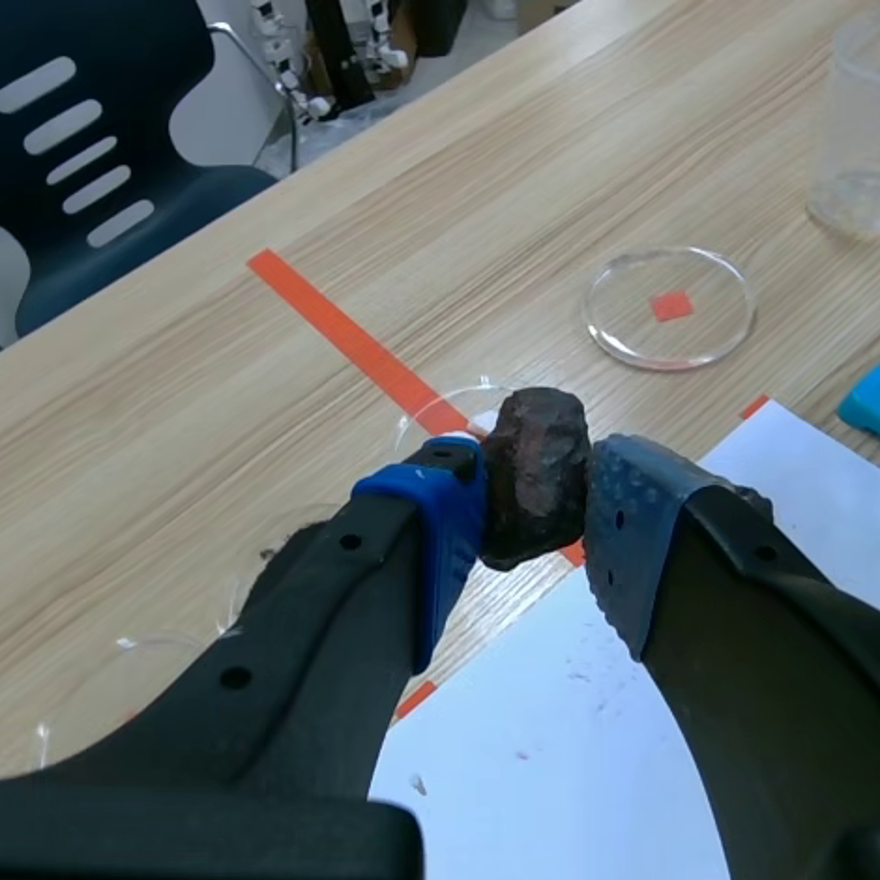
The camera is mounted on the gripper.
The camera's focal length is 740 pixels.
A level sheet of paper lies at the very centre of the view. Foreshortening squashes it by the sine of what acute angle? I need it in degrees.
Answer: 53 deg
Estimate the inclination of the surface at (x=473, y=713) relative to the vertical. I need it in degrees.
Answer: 90 deg
